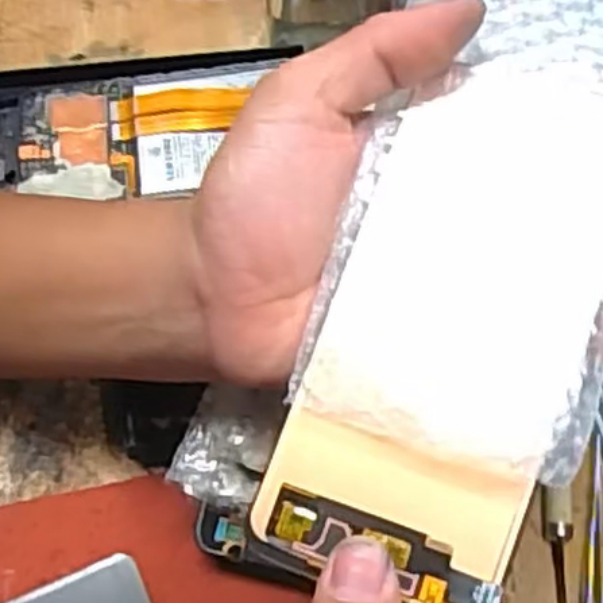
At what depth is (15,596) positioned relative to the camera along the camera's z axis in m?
0.346

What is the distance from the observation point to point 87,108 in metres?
0.430

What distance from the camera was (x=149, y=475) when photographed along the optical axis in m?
0.377

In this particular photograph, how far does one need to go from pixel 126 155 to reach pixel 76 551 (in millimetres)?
176

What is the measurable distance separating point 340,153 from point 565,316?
0.081 metres

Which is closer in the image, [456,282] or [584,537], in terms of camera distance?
[456,282]

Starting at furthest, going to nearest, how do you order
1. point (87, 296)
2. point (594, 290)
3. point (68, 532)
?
point (68, 532) > point (87, 296) > point (594, 290)

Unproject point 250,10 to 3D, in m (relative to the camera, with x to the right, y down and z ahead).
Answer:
(-0.028, -0.159, 0.507)

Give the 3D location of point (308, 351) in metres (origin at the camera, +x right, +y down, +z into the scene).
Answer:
(0.002, 0.015, 0.279)

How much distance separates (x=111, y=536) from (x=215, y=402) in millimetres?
70

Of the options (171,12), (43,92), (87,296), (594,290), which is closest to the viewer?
(594,290)

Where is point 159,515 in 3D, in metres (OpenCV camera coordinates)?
(-0.056, 0.085, 0.365)

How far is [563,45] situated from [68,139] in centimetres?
23.2

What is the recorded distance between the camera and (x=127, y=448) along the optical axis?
38.1 centimetres

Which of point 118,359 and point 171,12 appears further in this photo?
point 171,12

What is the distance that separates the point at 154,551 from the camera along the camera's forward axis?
358 millimetres

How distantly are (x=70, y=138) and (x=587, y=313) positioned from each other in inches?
10.18

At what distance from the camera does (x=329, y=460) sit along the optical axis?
269 mm

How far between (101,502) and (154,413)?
0.137 feet

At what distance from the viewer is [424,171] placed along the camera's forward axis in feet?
0.926

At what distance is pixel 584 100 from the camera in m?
0.276

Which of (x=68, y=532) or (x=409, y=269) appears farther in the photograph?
(x=68, y=532)

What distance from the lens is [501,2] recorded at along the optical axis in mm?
295
